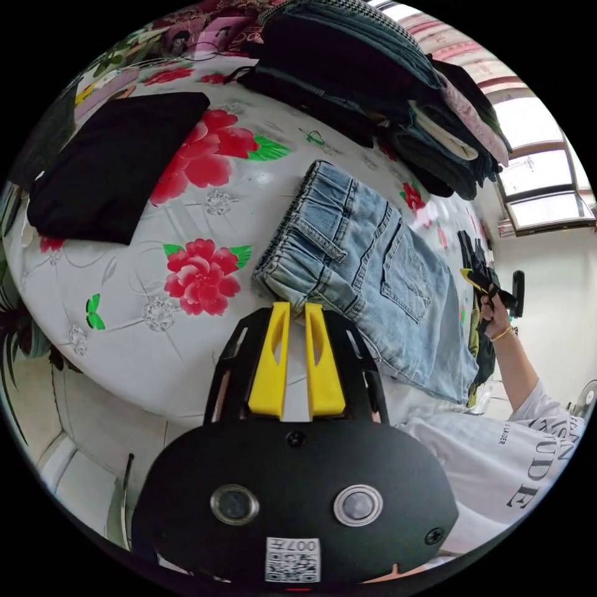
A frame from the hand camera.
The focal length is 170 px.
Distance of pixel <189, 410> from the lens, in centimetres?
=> 13.4 centimeters.
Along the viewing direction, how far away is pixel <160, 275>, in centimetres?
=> 13.1 centimeters.
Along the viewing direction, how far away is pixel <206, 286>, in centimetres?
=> 15.1 centimeters.
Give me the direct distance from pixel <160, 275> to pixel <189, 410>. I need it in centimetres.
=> 13.4 centimeters.
